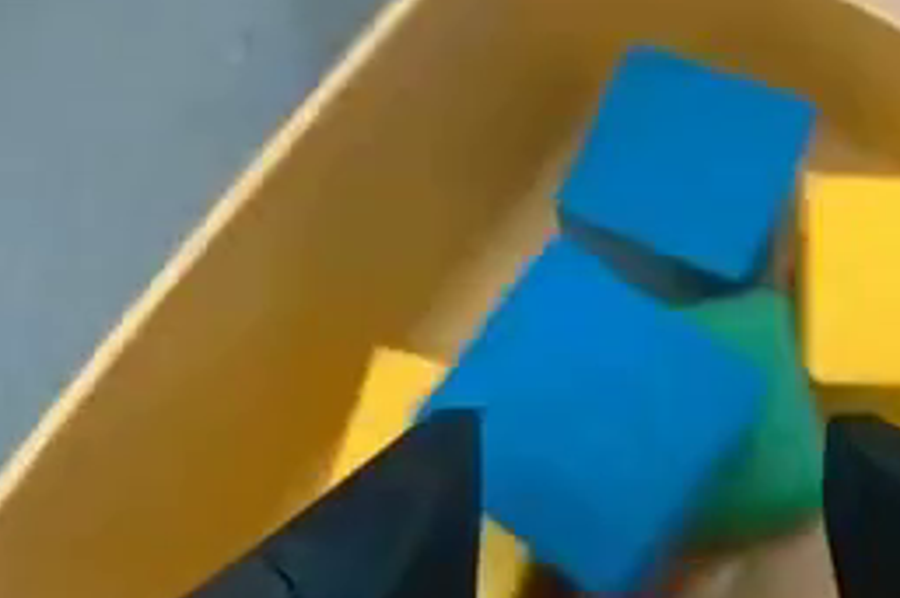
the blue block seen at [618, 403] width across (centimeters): 2.9
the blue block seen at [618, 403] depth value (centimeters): 11.9
